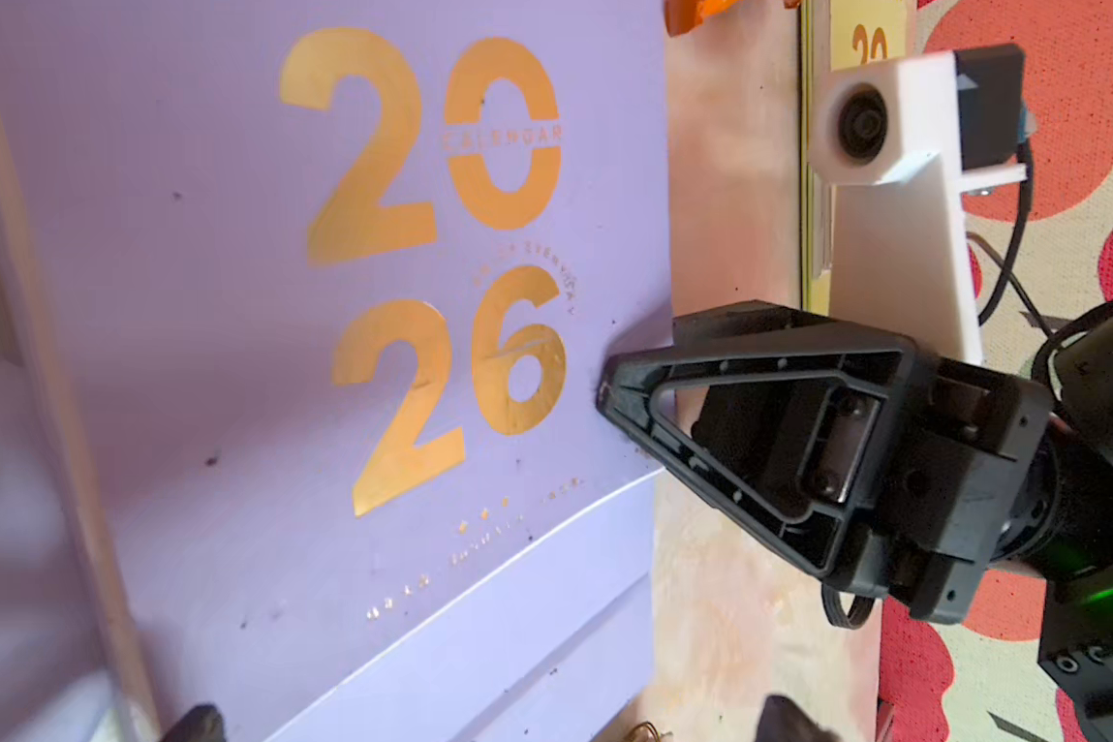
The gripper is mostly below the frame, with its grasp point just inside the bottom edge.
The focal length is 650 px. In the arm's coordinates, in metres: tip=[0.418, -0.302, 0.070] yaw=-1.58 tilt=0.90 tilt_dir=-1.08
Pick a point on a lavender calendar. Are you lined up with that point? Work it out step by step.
Lavender calendar: pixel (302, 66)
Going straight down, the gripper lands at: (299, 623)
Error right in the image ≈ -0.003 m
Error up in the image ≈ 0.095 m
Image right, in the arm's axes = (cos(yaw), sin(yaw)) = (cos(-1.58), sin(-1.58)) = (-0.009, -1.000)
Image up, in the arm's axes = (-sin(yaw), cos(yaw)) = (1.000, -0.009)
Move = error right × image right + error up × image up = -0.003 × (-0.009, -1.000) + 0.095 × (1.000, -0.009) = (0.095, 0.002) m
Goal = tip + move = (0.418, -0.302) + (0.095, 0.002) = (0.513, -0.300) m
Length of the move = √(0.095² + 0.002²) = 0.095 m
Lined up (within 0.02 m)? 0.095 ≥ 0.02, so no
